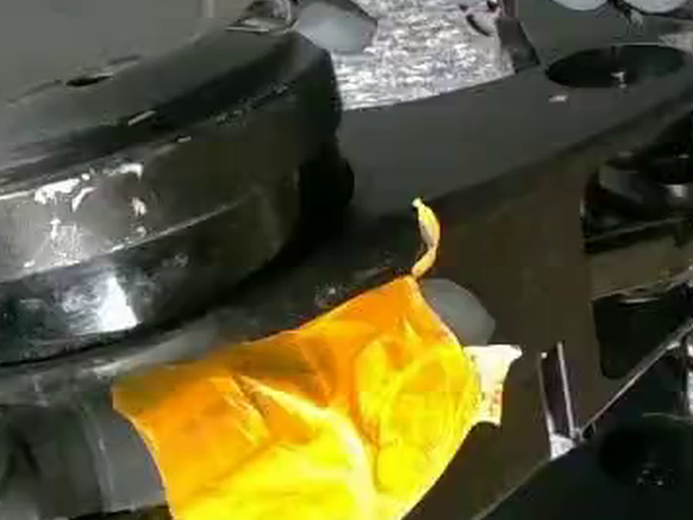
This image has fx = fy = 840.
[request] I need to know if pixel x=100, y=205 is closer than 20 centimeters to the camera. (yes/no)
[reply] yes
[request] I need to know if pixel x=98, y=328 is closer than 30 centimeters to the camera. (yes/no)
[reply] yes
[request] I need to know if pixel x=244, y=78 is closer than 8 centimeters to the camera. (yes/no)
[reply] no
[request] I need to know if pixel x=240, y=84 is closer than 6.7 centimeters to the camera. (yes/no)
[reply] no
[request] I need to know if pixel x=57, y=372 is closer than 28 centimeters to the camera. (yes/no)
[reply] yes
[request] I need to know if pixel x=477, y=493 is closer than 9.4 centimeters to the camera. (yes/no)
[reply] no
